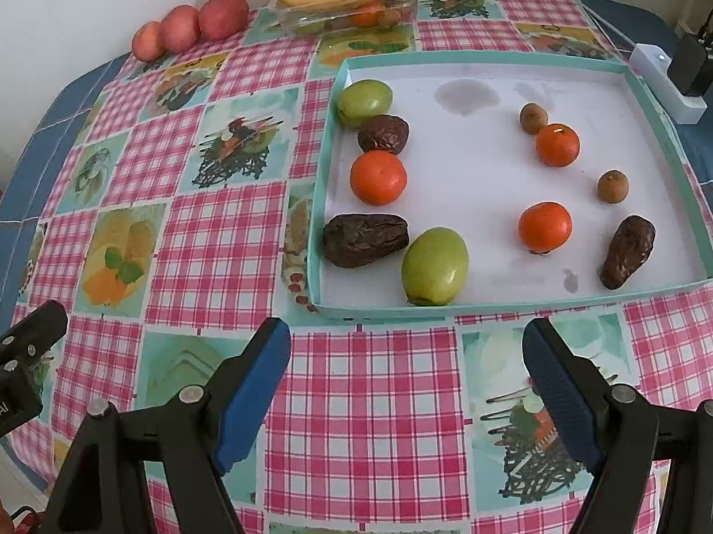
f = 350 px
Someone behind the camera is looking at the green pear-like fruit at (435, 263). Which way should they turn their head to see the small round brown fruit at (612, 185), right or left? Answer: right
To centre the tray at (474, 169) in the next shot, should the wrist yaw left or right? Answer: right
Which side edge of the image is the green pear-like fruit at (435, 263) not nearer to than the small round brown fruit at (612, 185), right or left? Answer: right
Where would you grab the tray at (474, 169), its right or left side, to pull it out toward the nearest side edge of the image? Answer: right
